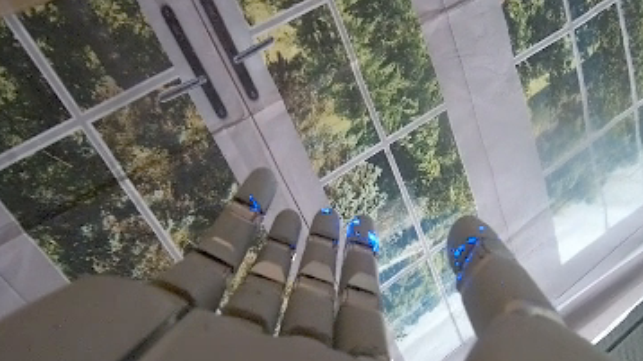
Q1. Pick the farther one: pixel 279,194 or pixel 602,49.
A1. Pixel 602,49

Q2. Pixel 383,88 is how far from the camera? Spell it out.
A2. Sixty-one centimetres

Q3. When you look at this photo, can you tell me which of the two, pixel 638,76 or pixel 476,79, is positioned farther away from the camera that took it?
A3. Pixel 638,76

